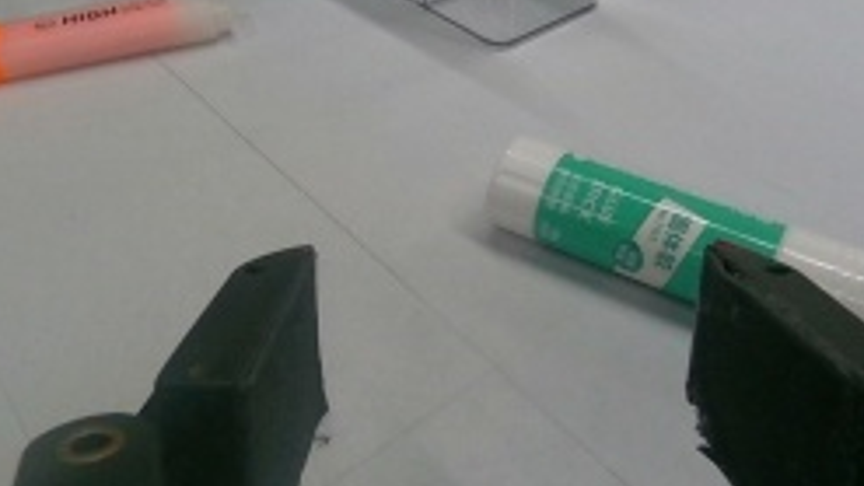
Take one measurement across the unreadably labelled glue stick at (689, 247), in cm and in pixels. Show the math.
Actual size ≈ 2.4 cm
Endpoints: (673, 295), (706, 199)
Size in pixels = √((706 − 673)² + (295 − 199)²) = 102 px
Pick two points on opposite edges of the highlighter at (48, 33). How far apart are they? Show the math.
Actual size ≈ 2.1 cm
Endpoints: (45, 13), (55, 68)
Size in pixels = √((55 − 45)² + (68 − 13)²) = 56 px
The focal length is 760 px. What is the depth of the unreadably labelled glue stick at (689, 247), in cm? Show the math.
Depth = focal length × actual size ÷ size in pixels = 760 × 2.4 ÷ 102 = 17.9 cm
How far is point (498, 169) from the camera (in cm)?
19.7
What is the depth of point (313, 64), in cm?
27.5
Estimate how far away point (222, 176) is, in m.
0.23
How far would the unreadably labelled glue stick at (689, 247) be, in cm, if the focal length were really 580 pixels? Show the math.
Depth = focal length × actual size ÷ size in pixels = 580 × 2.4 ÷ 102 = 13.6 cm
